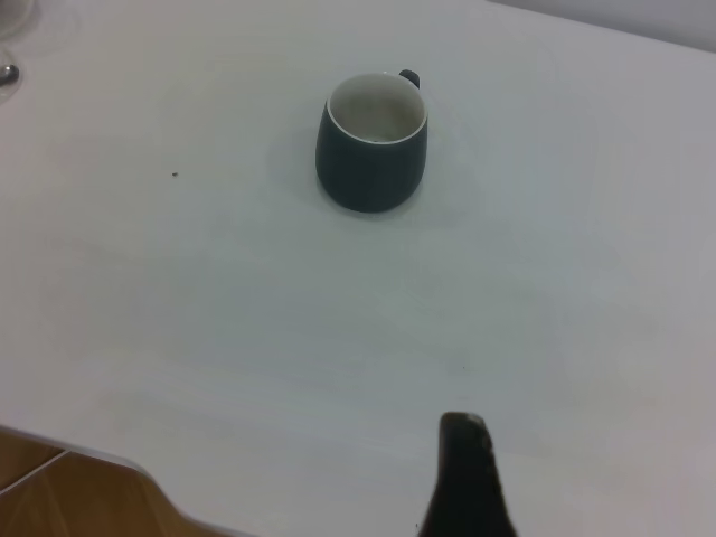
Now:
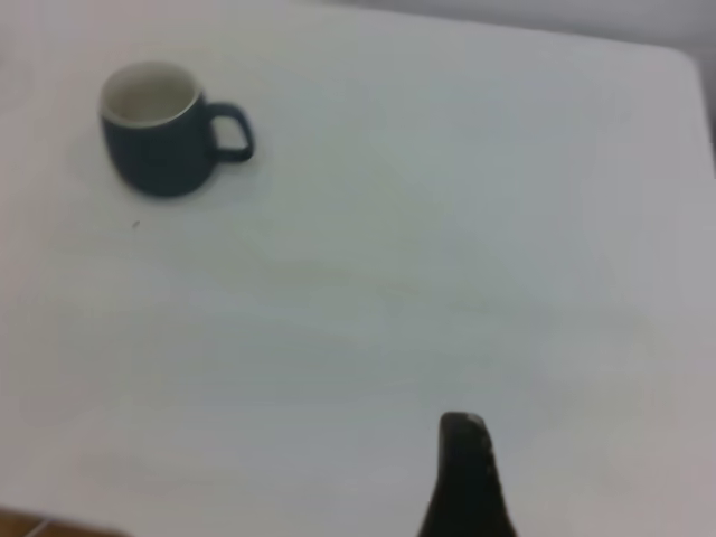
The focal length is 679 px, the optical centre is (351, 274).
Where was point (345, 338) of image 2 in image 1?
[371, 304]
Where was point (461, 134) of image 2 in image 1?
[506, 113]
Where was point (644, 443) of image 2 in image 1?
[662, 437]
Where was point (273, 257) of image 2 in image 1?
[307, 218]
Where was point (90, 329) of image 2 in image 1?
[121, 269]
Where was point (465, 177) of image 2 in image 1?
[507, 156]
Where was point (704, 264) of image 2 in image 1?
out of view
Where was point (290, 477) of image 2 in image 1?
[306, 433]
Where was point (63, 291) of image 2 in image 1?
[97, 230]
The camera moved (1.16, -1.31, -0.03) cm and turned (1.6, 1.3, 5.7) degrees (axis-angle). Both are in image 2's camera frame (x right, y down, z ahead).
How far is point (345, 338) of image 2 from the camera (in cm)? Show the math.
Same point in image 1: (371, 304)
Lens distortion: small
Corrected for the turn = (371, 304) rotated by (-1.6, -1.3, -5.7) degrees = (359, 322)
Disparity in y = 322 - 338 = -16 px
Pixels from centre = 322 - 274 = 48 px
Depth = (focal length * move down - pixels from centre * move ahead) / disparity = (679 * (-1.31) - 48 * (-0.03)) / (-16) = (-889.49 - (-1.44)) / (-16) = -888.05 / (-16) = 55.5 cm
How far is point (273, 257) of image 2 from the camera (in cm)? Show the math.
Same point in image 1: (307, 218)
Lens distortion: small
Corrected for the turn = (307, 218) rotated by (-1.6, -1.3, -5.7) degrees = (287, 242)
Disparity in y = 242 - 257 = -15 px
Pixels from centre = 242 - 274 = -32 px
Depth = (focal length * move down - pixels from centre * move ahead) / disparity = (679 * (-1.31) - (-32) * (-0.03)) / (-15) = (-889.49 - 0.96) / (-15) = -890.45 / (-15) = 59.4 cm
